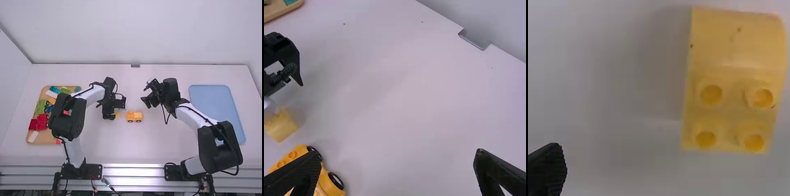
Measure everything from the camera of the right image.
Query: left or right to line up w/ the yellow block seen at (733, 80)?
Result: Right
